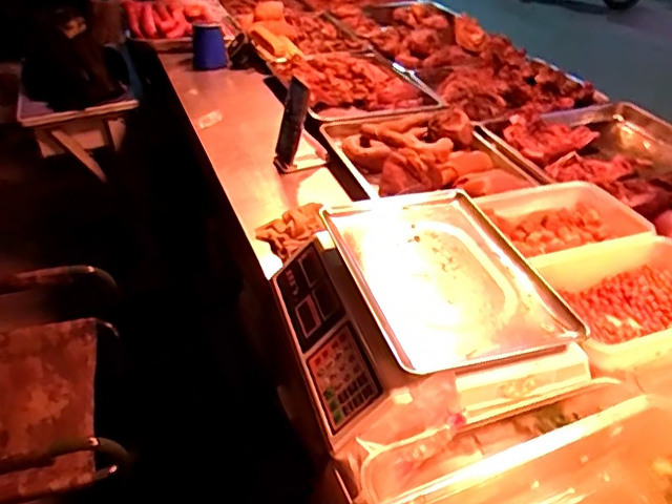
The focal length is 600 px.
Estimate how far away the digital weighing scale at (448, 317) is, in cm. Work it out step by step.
Edges: (327, 449), (586, 326)
Actual size ≈ 37.8 cm
Apparent size = √((586 − 327)² + (449 − 326)²) = 287 px
Depth = focal length × actual size ÷ apparent size = 600 × 37.8 ÷ 287 = 79.0 cm
